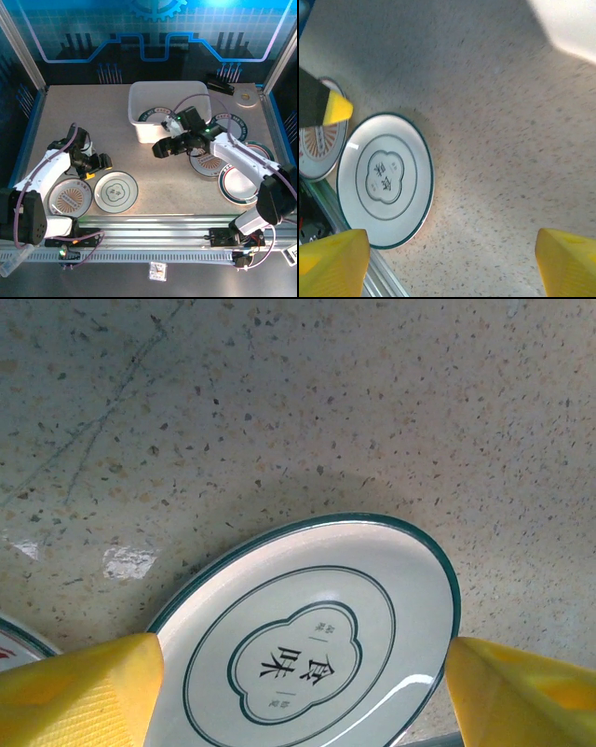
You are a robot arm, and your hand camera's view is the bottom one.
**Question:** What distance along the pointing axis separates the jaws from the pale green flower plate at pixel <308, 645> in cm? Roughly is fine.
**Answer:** 7 centimetres or so.

